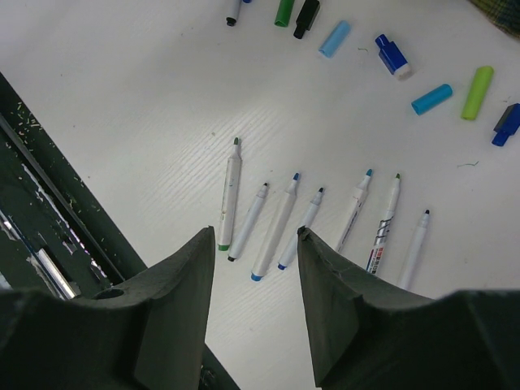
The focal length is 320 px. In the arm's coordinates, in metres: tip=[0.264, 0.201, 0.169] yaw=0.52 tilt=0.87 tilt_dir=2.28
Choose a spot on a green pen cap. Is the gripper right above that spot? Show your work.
Green pen cap: pixel (483, 77)
Going straight down, the gripper lands at: (292, 206)
Offset right in the picture ≈ 0.156 m
Offset up in the picture ≈ 0.108 m
Picture right, in the arm's axes = (cos(yaw), sin(yaw)) = (cos(0.52), sin(0.52)) = (0.868, 0.497)
Picture up, in the arm's axes = (-sin(yaw), cos(yaw)) = (-0.497, 0.868)
Move = offset right · picture right + offset up · picture up = 0.156 · (0.868, 0.497) + 0.108 · (-0.497, 0.868) = (0.082, 0.171) m
Goal = tip + move = (0.264, 0.201) + (0.082, 0.171) = (0.346, 0.372) m
Distance to move = √(0.082² + 0.171²) = 0.190 m
Lined up (within 0.02 m)? 0.190 ≥ 0.02, so no
